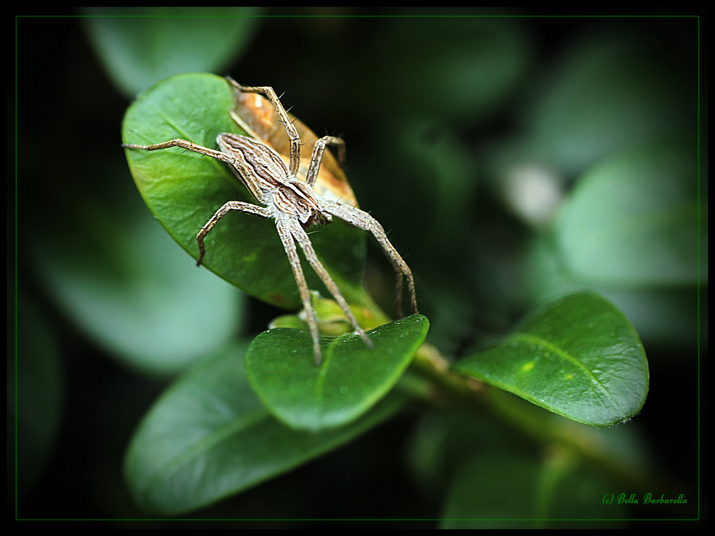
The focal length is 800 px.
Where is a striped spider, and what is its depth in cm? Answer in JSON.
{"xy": [289, 203], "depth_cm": 7.6}
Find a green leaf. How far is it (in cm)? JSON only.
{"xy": [221, 438], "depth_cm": 7.2}
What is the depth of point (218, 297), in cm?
8.5
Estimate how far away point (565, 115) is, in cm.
10.0
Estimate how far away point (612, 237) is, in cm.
8.4
